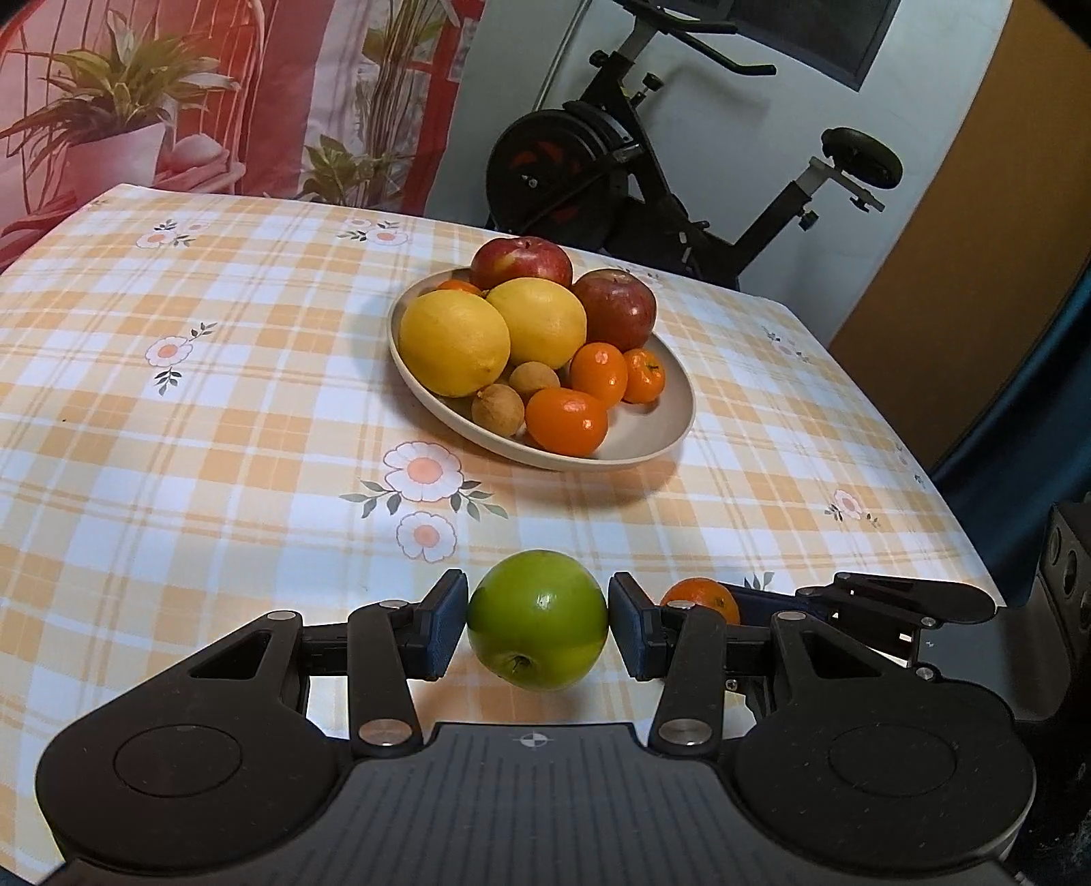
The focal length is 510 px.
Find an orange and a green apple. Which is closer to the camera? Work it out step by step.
Orange: pixel (566, 422), depth ≈ 25.7 cm
Green apple: pixel (536, 619), depth ≈ 13.4 cm
Compare the depths: 13.4 < 25.7
Closer: green apple
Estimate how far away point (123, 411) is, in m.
0.204
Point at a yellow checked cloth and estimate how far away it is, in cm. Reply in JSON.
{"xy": [217, 450], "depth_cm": 21.2}
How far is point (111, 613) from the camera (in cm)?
14.3
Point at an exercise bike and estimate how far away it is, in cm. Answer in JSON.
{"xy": [558, 170], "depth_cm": 124.6}
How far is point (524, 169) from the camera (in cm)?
131.0
